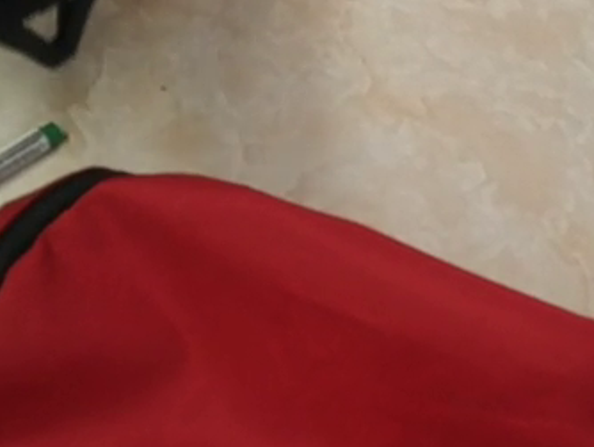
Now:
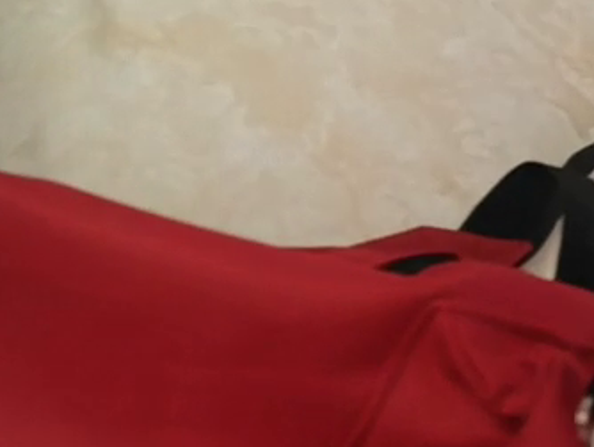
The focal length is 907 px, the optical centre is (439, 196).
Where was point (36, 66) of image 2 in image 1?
[307, 121]
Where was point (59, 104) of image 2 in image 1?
[325, 159]
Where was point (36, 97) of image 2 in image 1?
[305, 150]
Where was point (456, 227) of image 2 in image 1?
out of view
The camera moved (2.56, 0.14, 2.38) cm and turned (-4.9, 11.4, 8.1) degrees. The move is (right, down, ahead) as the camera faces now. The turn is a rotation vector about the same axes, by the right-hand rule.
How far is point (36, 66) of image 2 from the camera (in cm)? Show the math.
Same point in image 1: (307, 121)
Lens distortion: too large to triangulate
Depth by eye ≈ 37.8 cm
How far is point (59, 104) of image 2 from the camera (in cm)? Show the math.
Same point in image 1: (325, 159)
Lens distortion: too large to triangulate
Depth by eye ≈ 37.3 cm
